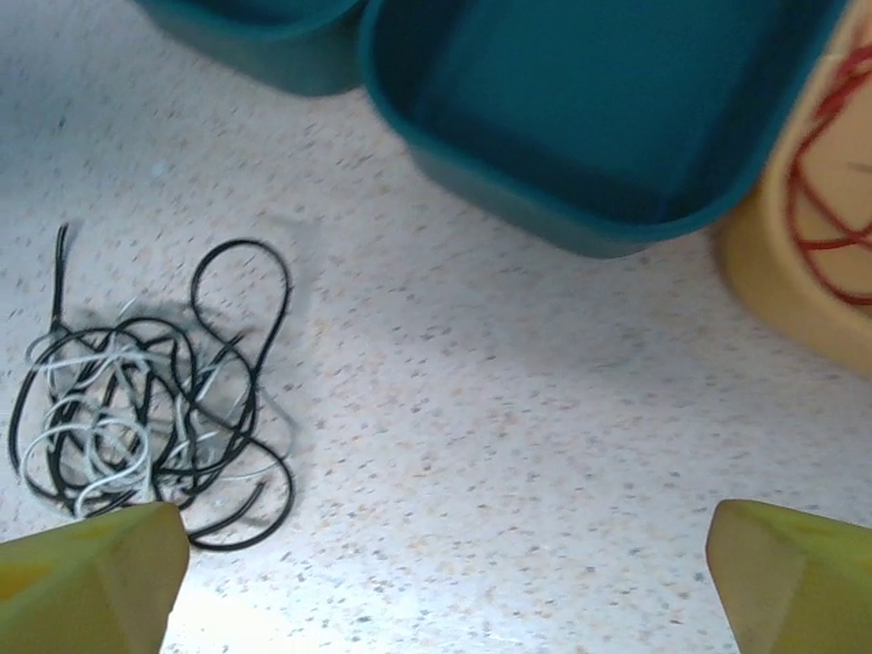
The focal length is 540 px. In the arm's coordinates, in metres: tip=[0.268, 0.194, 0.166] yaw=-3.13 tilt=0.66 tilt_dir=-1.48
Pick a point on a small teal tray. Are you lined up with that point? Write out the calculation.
Small teal tray: pixel (609, 126)
Where the gripper would land, going straight down: (465, 476)
Offset right in the picture ≈ 0.075 m
Offset up in the picture ≈ 0.168 m
Picture right, in the arm's axes = (cos(yaw), sin(yaw)) = (cos(-3.13), sin(-3.13)) = (-1.000, -0.012)
Picture up, in the arm's axes = (-sin(yaw), cos(yaw)) = (0.012, -1.000)
Move = offset right · picture right + offset up · picture up = 0.075 · (-1.000, -0.012) + 0.168 · (0.012, -1.000) = (-0.073, -0.169) m
Goal = tip + move = (0.268, 0.194) + (-0.073, -0.169) = (0.195, 0.025) m
Length of the move = √((-0.073)² + (-0.169)²) = 0.184 m
Lined up (within 0.02 m)? 0.184 ≥ 0.02, so no
